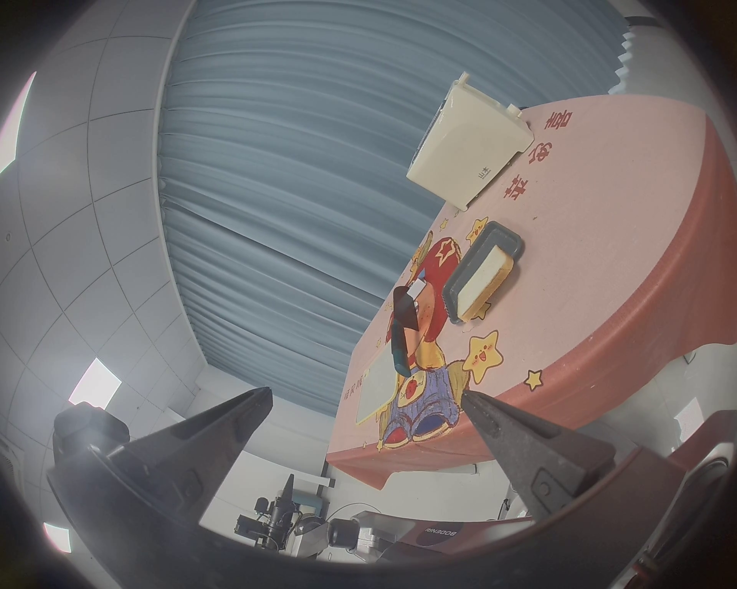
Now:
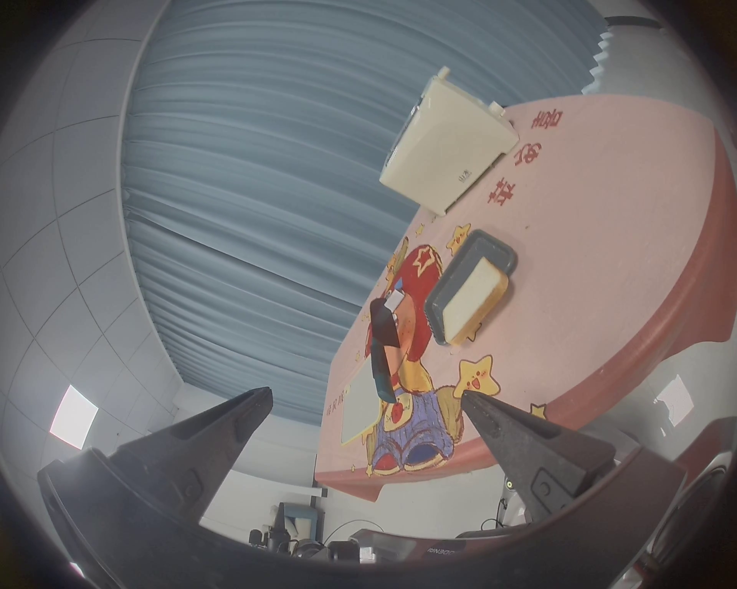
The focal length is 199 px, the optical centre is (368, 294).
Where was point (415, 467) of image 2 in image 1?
[422, 437]
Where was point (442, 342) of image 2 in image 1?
[455, 321]
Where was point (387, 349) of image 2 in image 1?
[406, 330]
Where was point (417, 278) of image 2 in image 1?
[438, 268]
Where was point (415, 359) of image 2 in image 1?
[431, 340]
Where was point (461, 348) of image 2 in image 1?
[472, 326]
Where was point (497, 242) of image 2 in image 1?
[508, 232]
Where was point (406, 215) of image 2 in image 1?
[430, 210]
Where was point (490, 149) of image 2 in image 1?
[507, 148]
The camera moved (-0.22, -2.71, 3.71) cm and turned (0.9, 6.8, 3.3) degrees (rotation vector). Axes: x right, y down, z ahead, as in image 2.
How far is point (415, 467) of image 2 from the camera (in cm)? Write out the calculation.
Same point in image 1: (422, 437)
Lens distortion: too large to triangulate
Depth ≈ 21.2 cm
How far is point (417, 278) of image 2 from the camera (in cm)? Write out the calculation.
Same point in image 1: (438, 268)
Lens distortion: small
Without the rotation = (438, 268) rotated by (-0.9, -6.8, -3.3) degrees = (411, 269)
Parallax in y = 269 - 278 = -9 px, too small to triangulate
Depth ≈ 42.5 cm
